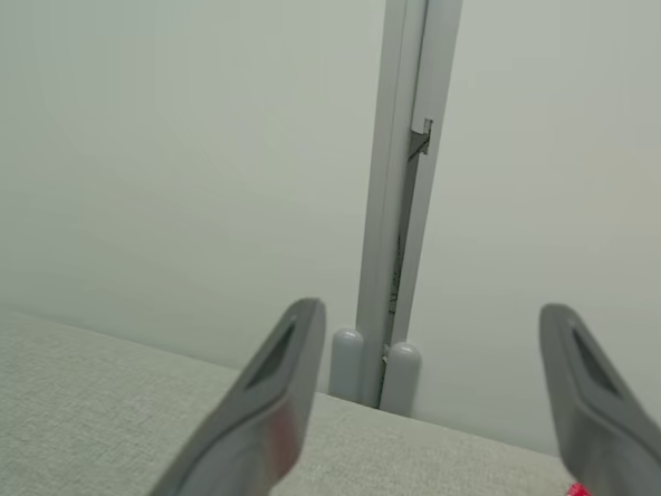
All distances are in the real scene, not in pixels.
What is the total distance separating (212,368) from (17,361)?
0.12m

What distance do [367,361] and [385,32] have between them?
36.4 centimetres

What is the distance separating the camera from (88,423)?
0.33 meters

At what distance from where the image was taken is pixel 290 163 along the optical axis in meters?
0.60

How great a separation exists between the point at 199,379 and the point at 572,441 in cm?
34.7

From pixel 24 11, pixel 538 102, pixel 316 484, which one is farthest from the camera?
pixel 24 11

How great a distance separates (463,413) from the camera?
0.63m

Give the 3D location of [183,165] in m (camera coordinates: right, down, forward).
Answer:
(-0.159, -0.090, 0.653)

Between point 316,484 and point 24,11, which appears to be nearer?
point 316,484

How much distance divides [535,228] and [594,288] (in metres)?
0.09

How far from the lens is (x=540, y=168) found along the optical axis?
0.49 meters

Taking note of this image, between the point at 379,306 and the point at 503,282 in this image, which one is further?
the point at 379,306

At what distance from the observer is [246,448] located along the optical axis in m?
0.07

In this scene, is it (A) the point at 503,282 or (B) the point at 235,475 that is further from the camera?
(A) the point at 503,282

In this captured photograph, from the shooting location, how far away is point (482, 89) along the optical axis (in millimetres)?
491

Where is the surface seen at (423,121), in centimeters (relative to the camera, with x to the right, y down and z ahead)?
(9.0, -12.3, 52.8)

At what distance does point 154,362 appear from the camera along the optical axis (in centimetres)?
41.1

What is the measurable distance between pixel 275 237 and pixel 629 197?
37.9 centimetres

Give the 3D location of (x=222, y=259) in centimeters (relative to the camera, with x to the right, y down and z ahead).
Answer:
(-12.5, 1.5, 68.2)

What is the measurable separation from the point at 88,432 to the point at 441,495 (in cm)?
20.0

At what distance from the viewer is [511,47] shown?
468 mm

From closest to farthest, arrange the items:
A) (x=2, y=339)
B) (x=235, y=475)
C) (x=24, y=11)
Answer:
(x=235, y=475)
(x=2, y=339)
(x=24, y=11)

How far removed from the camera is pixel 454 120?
0.51 meters
